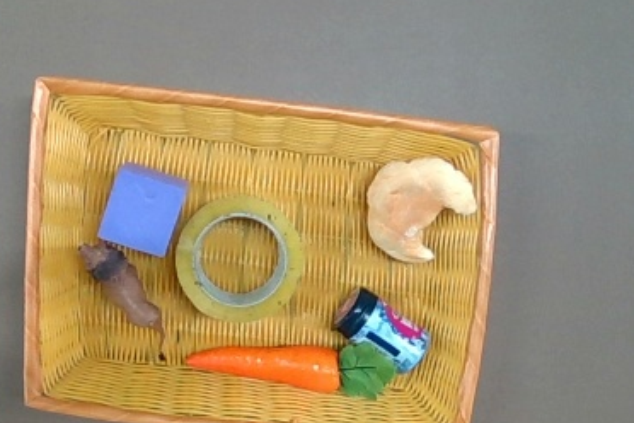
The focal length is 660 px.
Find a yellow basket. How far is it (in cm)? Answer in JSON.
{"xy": [309, 161], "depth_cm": 61.2}
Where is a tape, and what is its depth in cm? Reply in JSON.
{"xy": [219, 302], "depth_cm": 59.8}
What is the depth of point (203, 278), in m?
0.61
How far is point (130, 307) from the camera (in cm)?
57.8
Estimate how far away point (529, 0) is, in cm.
60.8
